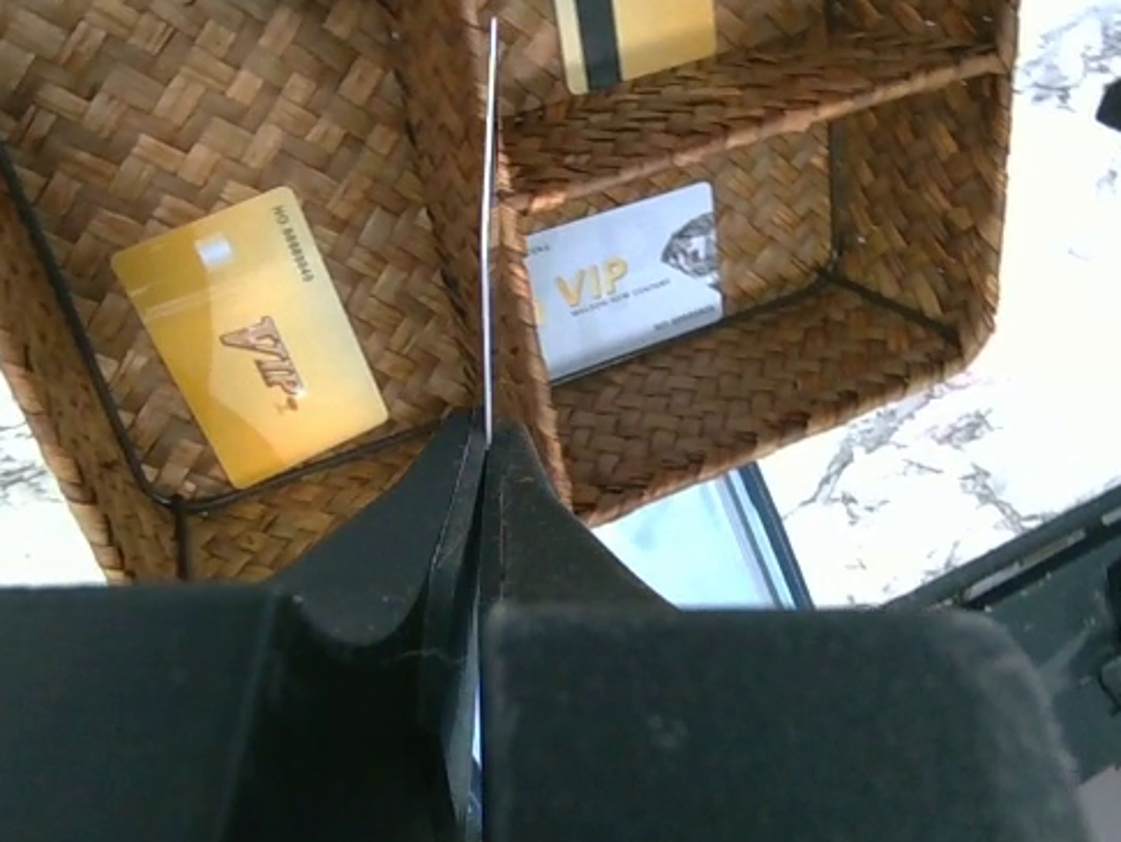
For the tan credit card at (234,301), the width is 0.05 metres.
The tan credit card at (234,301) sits 0.27 metres from the camera.
